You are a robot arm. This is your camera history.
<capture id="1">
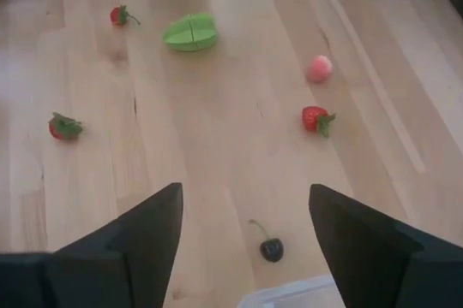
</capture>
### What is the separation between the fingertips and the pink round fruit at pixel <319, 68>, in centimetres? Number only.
30.9

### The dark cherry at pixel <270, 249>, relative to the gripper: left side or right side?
right

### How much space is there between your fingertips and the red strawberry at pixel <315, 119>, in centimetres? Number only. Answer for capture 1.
25.7

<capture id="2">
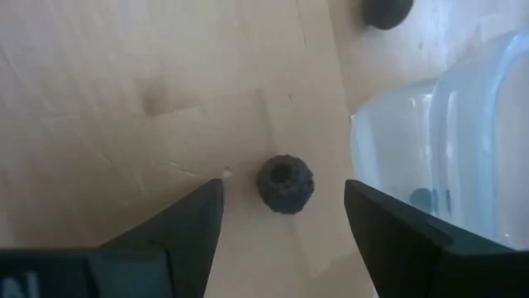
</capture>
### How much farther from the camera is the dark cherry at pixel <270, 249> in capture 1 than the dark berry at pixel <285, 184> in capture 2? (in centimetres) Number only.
19.5

